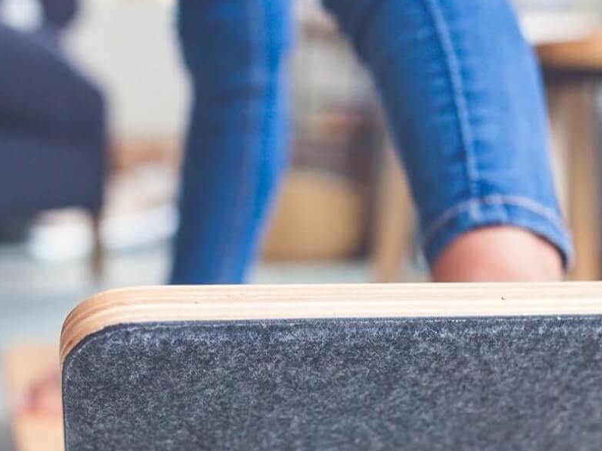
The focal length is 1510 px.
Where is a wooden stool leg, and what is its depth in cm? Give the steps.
Location: (583, 181)
Endpoints: (576, 82), (590, 279)
Span in pixels = sqrt((590 - 576)^2 + (279 - 82)^2) = 197 px
Real span ≈ 29.0 cm
Depth = focal length * real span / span in pixels = 1510 * 29.0 / 197 = 222.3 cm
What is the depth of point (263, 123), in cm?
121.9
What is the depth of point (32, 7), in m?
2.59
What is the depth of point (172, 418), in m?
0.75
